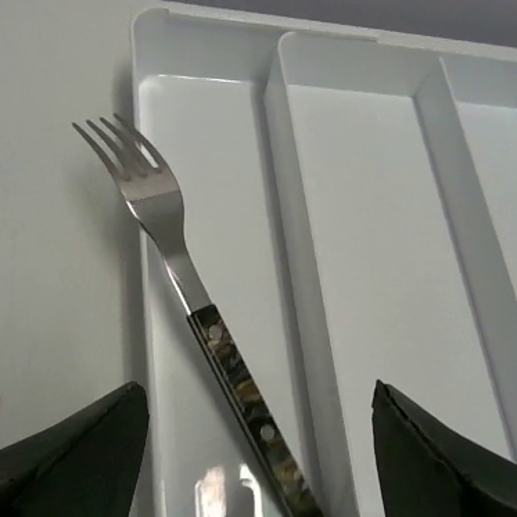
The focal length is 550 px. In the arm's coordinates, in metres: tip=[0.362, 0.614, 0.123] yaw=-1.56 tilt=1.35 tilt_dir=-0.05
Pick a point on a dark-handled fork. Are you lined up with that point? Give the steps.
Dark-handled fork: at (200, 315)
Where the gripper would land if lowered vertically: (208, 468)
Error right in the image ≈ -0.011 m
Error up in the image ≈ 0.056 m
Image right, in the arm's axes = (cos(yaw), sin(yaw)) = (cos(-1.56), sin(-1.56)) = (0.011, -1.000)
Image up, in the arm's axes = (-sin(yaw), cos(yaw)) = (1.000, 0.011)
Move = error right × image right + error up × image up = -0.011 × (0.011, -1.000) + 0.056 × (1.000, 0.011) = (0.056, 0.012) m
New position = tip + move = (0.362, 0.614) + (0.056, 0.012) = (0.418, 0.626) m
Length of the move = √(0.056² + 0.012²) = 0.057 m
Lined up (within 0.02 m)? 0.057 ≥ 0.02, so no
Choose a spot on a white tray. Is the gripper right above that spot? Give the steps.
White tray: at (434, 81)
Where the gripper would land if lowered vertically: (208, 468)
Error right in the image ≈ 0.119 m
Error up in the image ≈ 0.236 m
Image right, in the arm's axes = (cos(yaw), sin(yaw)) = (cos(-1.56), sin(-1.56)) = (0.011, -1.000)
Image up, in the arm's axes = (-sin(yaw), cos(yaw)) = (1.000, 0.011)
Move = error right × image right + error up × image up = 0.119 × (0.011, -1.000) + 0.236 × (1.000, 0.011) = (0.237, -0.116) m
New position = tip + move = (0.362, 0.614) + (0.237, -0.116) = (0.599, 0.498) m
Length of the move = √(0.237² + (-0.116)²) = 0.264 m
Lined up (within 0.02 m)? 0.264 ≥ 0.02, so no
